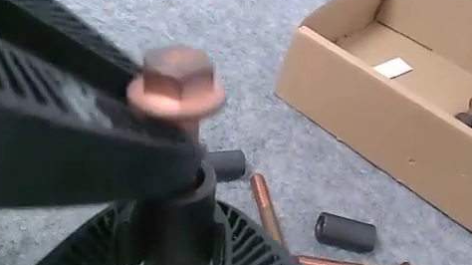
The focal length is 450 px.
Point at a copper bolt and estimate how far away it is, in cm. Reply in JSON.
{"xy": [176, 87], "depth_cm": 9.3}
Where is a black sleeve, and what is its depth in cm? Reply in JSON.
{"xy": [172, 228], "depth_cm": 11.5}
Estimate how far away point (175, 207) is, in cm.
11.0
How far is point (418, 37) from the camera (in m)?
0.448
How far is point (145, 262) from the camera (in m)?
0.128
